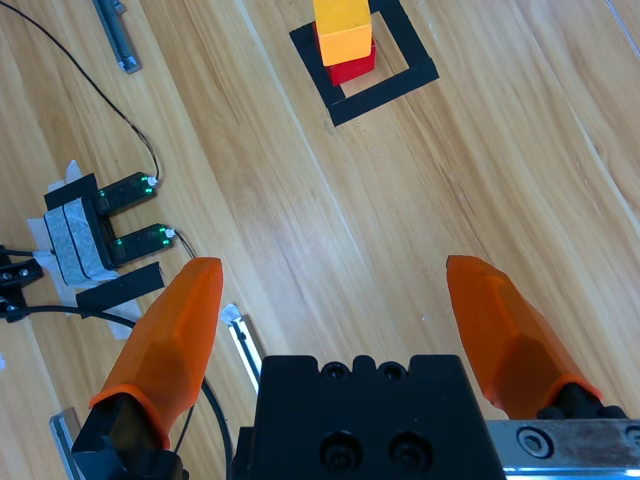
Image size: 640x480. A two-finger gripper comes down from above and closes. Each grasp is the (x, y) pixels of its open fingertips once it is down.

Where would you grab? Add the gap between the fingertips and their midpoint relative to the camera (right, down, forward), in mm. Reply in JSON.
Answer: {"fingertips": [[103, 184], [129, 274]], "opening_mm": 90, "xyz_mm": [-191, -18, 365]}

